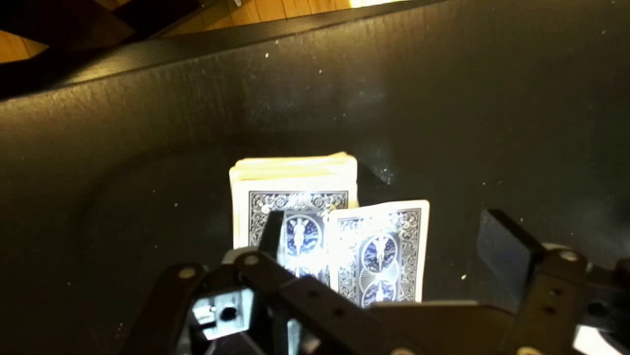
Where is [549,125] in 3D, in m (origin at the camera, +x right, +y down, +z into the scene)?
(0.144, -0.034, 0.225)

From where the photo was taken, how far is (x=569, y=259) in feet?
0.37

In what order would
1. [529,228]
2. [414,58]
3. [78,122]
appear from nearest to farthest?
[78,122]
[414,58]
[529,228]

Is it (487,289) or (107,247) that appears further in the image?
(487,289)

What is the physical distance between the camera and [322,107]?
0.20m

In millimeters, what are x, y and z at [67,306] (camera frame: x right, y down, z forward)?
(-134, 68, 194)

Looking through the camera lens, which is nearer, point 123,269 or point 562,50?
point 123,269

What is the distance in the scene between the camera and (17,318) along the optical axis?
0.19 meters

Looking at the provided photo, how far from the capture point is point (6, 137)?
173mm

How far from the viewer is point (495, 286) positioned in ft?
0.80

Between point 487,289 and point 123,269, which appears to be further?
point 487,289

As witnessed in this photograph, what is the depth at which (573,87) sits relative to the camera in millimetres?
222

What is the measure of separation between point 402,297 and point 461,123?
0.11 metres

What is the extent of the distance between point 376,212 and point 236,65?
0.364ft

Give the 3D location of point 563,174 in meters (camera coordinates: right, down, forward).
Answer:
(0.160, -0.004, 0.234)

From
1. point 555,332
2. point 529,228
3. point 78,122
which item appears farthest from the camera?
point 529,228

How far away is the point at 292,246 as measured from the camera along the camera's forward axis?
0.662ft

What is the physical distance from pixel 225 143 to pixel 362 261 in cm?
10.3

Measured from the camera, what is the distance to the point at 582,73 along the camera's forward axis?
222 millimetres

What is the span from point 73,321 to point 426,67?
0.784ft

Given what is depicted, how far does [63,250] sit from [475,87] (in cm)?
24.3

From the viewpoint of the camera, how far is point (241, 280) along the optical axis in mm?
109
